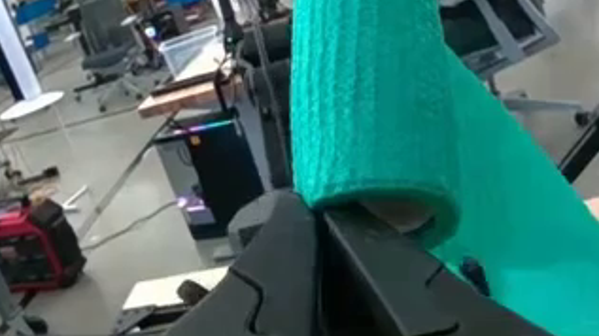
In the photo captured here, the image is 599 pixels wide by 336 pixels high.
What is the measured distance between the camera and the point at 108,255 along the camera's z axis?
3.015m

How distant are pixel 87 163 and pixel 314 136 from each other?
14.398 feet

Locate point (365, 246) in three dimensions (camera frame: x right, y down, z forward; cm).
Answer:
(0.9, 1.0, 8.3)

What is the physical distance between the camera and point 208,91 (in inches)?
89.18

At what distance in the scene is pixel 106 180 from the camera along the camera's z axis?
3881mm

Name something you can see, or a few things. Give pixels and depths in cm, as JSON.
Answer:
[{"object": "roll", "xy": [363, 14], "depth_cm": 11.4}]

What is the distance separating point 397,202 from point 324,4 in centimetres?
4.3

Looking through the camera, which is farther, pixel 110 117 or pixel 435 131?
pixel 110 117

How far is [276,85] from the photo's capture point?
53.0cm

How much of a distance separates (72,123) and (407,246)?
533.7 centimetres

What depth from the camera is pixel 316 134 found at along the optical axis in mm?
107

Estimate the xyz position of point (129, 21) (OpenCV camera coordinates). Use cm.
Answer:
(-143.0, -122.8, 497.6)

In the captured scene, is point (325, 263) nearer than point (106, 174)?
Yes

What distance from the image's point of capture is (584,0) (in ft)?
13.025

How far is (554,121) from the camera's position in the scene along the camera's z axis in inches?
110.11

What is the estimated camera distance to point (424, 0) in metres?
0.119
